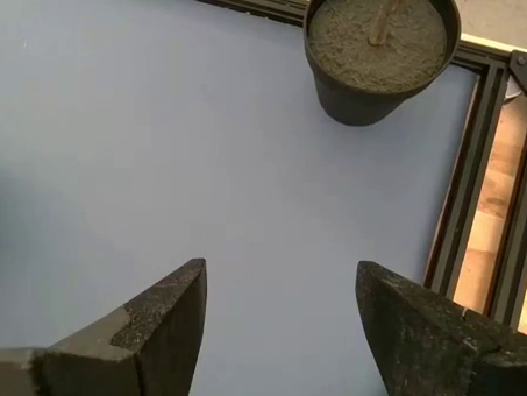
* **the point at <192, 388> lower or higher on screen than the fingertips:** Lower
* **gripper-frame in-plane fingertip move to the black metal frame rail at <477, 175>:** Right by 7.9 inches / down by 1.4 inches
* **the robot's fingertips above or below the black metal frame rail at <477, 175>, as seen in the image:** Below
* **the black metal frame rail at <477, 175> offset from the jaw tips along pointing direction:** 9.6 inches
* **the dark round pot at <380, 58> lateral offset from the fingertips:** Right by 3.8 inches
